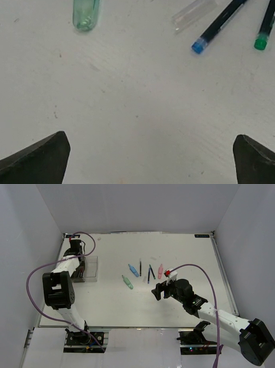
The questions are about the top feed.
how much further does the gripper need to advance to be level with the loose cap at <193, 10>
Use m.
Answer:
0.154 m.
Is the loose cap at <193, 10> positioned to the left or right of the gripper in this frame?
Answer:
Right.
